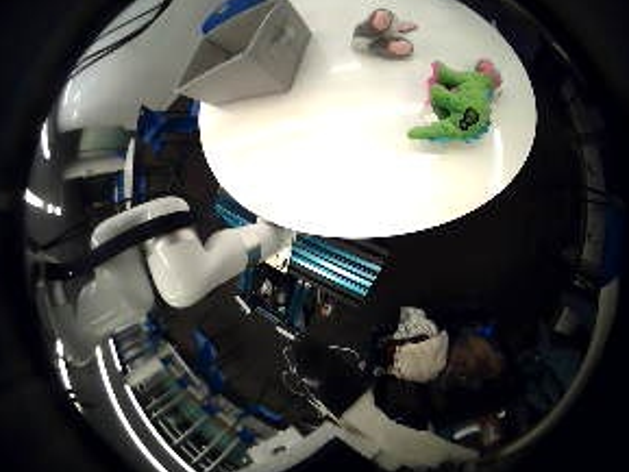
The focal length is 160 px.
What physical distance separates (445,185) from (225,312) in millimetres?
2616

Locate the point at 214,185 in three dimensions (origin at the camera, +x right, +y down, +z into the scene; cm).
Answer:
(-115.8, -56.7, 167.0)

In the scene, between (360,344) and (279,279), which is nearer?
(279,279)

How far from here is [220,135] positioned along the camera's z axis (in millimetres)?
422

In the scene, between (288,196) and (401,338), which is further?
(401,338)

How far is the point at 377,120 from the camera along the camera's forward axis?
26.3 centimetres

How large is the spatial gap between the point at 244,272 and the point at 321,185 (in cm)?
50.4

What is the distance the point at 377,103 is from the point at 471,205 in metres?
0.271

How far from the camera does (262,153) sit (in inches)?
14.81

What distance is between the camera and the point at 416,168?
0.254 meters

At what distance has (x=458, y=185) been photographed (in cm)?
22.6

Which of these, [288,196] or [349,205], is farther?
[288,196]

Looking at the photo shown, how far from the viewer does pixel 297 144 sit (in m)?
0.338

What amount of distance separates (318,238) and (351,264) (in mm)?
110

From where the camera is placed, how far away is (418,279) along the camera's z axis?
0.943 meters

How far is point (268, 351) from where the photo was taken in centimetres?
187.3

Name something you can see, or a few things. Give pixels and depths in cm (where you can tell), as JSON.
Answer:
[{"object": "green plush toy", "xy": [460, 105]}, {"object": "round white table", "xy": [338, 172], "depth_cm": 31.6}, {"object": "grey container", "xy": [247, 53]}]

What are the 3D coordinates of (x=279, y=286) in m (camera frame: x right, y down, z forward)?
(-0.177, 0.253, 0.803)
